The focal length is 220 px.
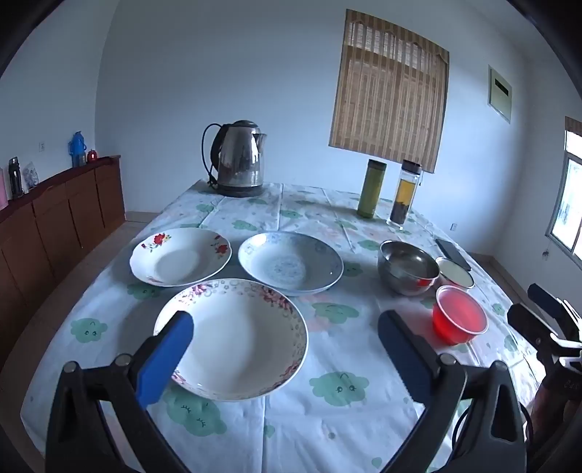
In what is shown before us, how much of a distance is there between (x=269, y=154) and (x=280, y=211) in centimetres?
143.0

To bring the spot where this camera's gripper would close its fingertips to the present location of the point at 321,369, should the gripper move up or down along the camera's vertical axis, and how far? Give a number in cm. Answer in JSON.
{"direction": "down", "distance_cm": 10.4}

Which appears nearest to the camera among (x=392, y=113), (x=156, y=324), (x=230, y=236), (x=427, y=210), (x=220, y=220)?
(x=156, y=324)

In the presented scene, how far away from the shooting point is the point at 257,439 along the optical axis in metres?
0.149

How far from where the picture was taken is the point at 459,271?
38.6cm

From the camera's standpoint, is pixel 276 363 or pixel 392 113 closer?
pixel 276 363

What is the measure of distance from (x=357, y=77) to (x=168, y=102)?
1.737 meters

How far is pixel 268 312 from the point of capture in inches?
11.20

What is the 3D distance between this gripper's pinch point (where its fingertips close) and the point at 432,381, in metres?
0.093

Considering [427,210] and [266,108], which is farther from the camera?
[427,210]

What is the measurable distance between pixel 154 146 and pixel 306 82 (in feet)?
5.089

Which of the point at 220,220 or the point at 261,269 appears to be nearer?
the point at 261,269

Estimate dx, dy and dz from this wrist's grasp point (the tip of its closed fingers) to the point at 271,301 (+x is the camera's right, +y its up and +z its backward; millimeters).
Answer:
(-17, -35, -160)

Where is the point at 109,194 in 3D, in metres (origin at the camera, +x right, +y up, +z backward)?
(-1.822, 0.560, -1.734)

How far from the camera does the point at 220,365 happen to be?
0.695 feet

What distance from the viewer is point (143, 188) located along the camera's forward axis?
1.974m

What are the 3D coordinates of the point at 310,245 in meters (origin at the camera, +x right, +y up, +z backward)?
(0.052, 0.007, -0.434)

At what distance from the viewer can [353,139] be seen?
1.791 m

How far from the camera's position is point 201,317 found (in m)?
0.265

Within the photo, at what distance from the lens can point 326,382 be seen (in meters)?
0.212

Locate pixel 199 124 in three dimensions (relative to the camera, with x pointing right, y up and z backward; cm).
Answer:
(-76.2, 111.5, -167.8)

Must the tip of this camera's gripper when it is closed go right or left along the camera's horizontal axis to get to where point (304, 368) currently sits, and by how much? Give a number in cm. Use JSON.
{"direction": "right", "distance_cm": 2.3}

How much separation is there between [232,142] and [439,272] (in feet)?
2.163

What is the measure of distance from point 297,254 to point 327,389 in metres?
0.263

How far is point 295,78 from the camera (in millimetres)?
1483

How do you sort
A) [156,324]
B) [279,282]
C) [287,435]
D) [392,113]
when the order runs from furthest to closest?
1. [392,113]
2. [279,282]
3. [156,324]
4. [287,435]

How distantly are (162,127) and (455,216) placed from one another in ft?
10.967
